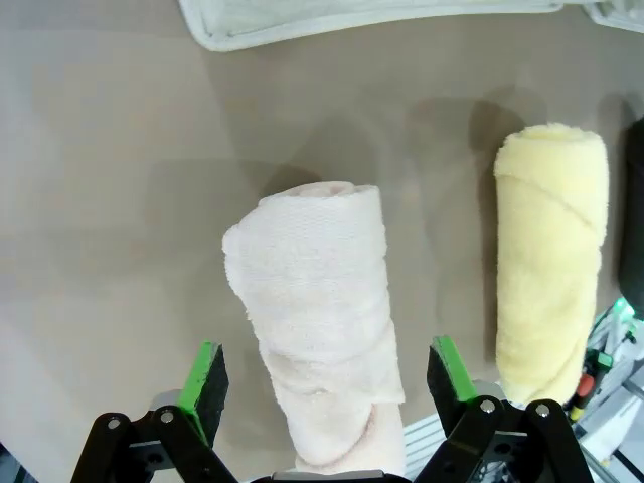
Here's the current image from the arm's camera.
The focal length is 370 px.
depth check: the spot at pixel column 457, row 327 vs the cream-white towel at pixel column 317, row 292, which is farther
spot at pixel column 457, row 327
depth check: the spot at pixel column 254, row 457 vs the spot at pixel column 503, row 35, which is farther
spot at pixel column 254, row 457
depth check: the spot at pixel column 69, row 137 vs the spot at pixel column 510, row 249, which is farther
spot at pixel column 510, row 249
